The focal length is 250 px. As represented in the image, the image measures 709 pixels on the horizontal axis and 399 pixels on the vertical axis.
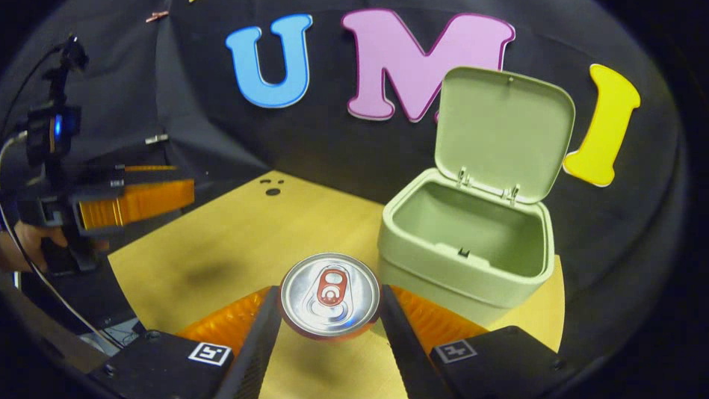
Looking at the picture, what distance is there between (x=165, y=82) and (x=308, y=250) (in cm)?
91.4

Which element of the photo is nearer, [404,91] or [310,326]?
[310,326]

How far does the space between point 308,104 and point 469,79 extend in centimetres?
43.2

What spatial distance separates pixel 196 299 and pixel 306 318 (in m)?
0.44

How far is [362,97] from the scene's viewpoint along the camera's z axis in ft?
1.63

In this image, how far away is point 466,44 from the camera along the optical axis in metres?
0.32

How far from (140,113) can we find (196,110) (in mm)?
257

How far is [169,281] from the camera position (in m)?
0.40

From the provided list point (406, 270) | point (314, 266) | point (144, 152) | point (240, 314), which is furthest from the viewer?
point (144, 152)

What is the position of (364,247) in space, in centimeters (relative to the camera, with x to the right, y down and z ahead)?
(2.7, 13.4, 57.8)

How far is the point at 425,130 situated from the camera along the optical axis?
486mm

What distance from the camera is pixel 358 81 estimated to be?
1.547 feet

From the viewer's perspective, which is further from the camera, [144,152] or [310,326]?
[144,152]

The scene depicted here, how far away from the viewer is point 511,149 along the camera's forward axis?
279 mm

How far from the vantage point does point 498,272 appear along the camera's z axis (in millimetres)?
175

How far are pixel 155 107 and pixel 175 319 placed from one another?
2.907ft

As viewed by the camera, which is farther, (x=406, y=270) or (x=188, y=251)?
(x=188, y=251)

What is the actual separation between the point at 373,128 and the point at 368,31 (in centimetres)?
26.4

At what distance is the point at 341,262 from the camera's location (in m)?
0.14

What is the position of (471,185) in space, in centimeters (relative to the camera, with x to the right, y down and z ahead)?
(18.3, -2.3, 34.3)

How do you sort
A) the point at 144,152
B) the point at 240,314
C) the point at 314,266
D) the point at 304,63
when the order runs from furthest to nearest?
1. the point at 144,152
2. the point at 304,63
3. the point at 314,266
4. the point at 240,314

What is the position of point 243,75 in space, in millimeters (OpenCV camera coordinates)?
(-317, -412, 557)

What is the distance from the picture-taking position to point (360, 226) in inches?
25.79
